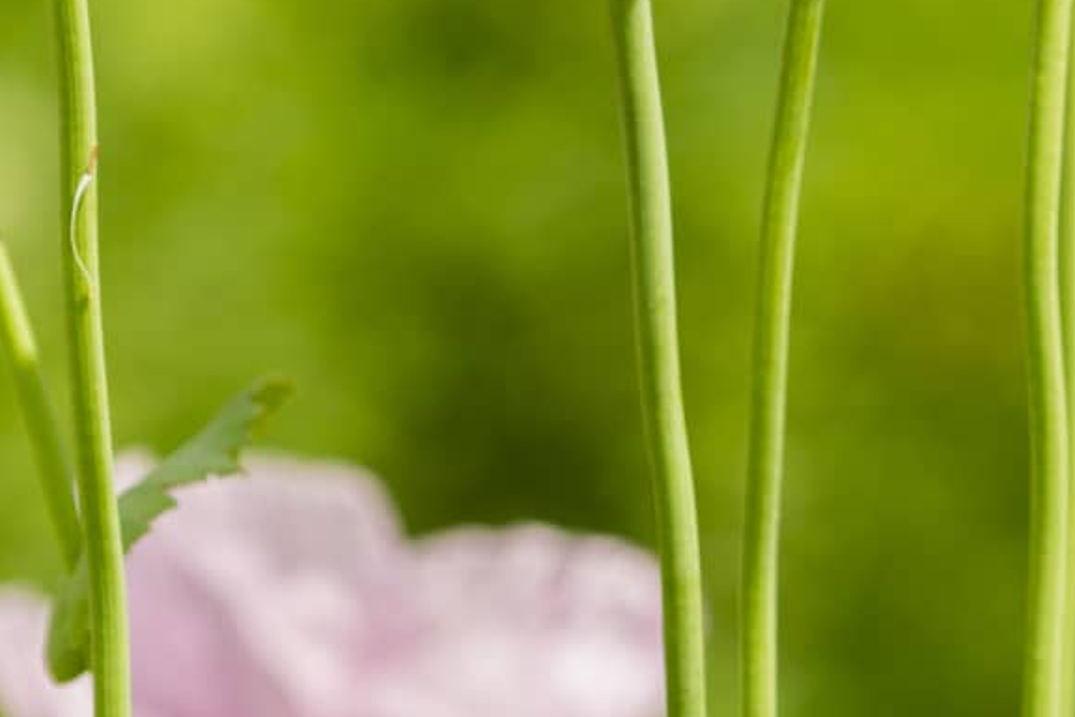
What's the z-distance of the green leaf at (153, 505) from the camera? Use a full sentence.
The range from the camera to the green leaf at (153, 505) is 541 mm.
